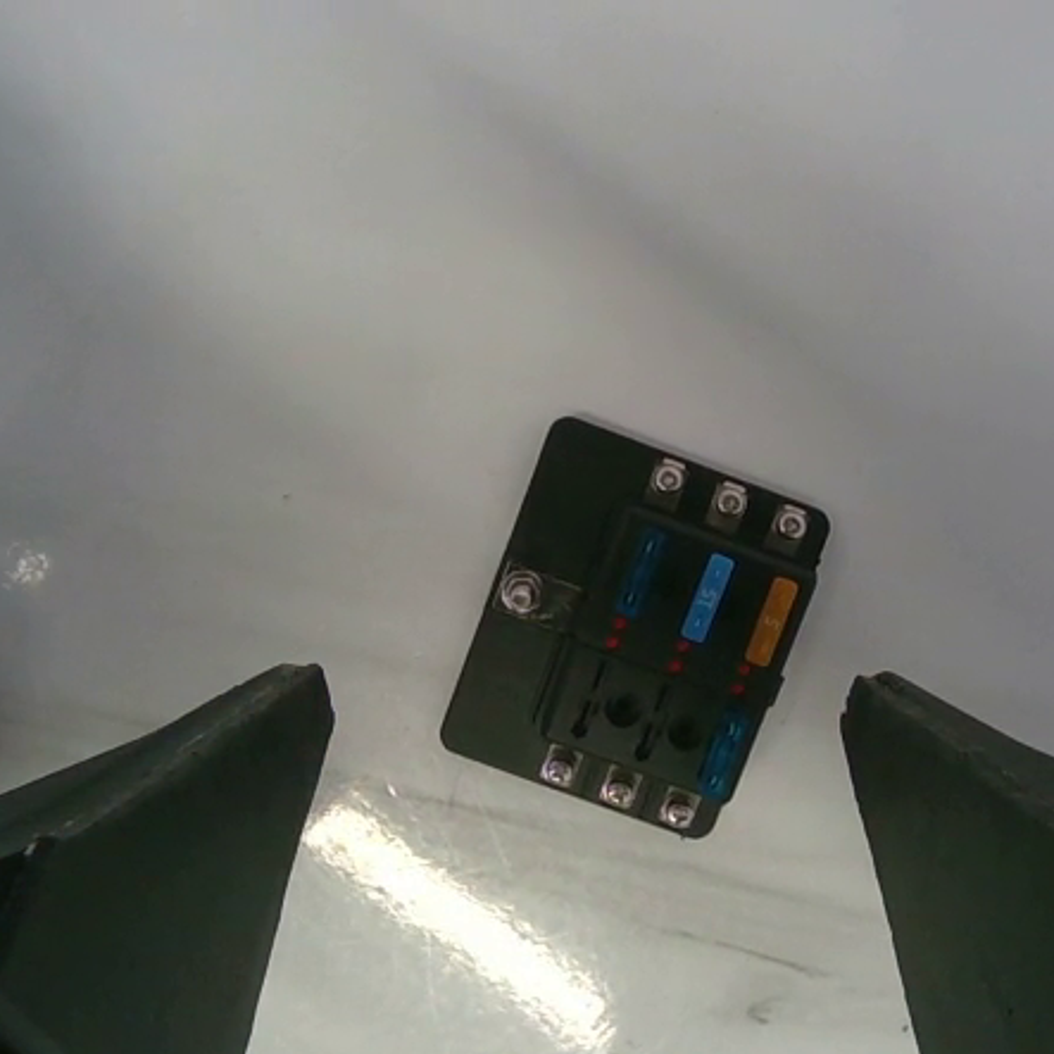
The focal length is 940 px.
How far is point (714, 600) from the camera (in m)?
0.20
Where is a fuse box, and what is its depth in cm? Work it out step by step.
Pixel: (641, 629)
Opposite edges: (577, 796), (698, 463)
Span in pixels = √((698 − 577)² + (796 − 463)²) = 354 px
Actual span ≈ 8.6 cm
Distance from the camera = focal length × actual span / span in pixels = 940 × 8.6 / 354 = 22.8 cm
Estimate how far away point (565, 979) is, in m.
0.24
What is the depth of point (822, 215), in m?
0.22
